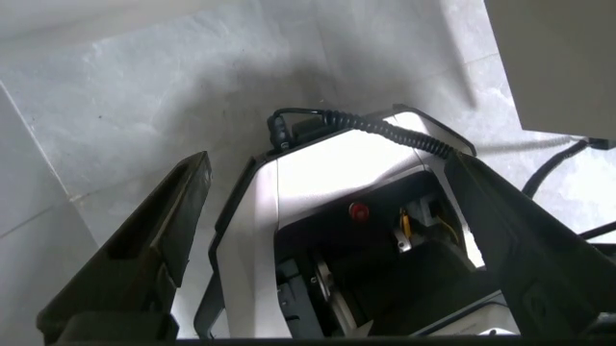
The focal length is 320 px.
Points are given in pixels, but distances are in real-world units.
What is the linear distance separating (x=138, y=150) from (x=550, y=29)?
0.75 m

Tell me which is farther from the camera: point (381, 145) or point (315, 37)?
point (315, 37)

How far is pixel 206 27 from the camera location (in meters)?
0.57

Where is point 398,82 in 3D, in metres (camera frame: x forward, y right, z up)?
(0.680, 0.201, 0.204)

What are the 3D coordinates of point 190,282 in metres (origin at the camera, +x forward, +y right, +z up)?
(0.681, -0.251, -0.229)

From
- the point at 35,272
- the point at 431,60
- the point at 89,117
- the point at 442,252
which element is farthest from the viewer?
the point at 431,60

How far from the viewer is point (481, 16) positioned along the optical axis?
683 millimetres

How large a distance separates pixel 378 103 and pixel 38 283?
2.223 feet

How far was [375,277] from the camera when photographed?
406 mm

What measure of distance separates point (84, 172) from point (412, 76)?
688mm

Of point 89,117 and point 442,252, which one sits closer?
point 442,252

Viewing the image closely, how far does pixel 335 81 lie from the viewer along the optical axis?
65.1cm

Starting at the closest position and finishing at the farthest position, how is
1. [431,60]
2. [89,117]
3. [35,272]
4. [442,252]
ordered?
[442,252] < [35,272] < [89,117] < [431,60]

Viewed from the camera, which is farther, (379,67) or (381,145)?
(379,67)

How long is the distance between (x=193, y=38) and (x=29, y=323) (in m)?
0.51

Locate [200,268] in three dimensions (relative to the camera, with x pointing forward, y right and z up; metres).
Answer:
(0.691, -0.231, -0.202)

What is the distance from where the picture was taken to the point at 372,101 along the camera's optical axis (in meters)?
0.68

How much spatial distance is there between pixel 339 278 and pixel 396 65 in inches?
17.77

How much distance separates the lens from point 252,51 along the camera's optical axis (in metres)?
0.60

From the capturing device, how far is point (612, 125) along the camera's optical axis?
482 mm

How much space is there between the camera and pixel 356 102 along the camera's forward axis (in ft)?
2.20

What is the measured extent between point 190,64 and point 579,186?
1048 millimetres

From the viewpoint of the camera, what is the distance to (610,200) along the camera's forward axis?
3.013ft
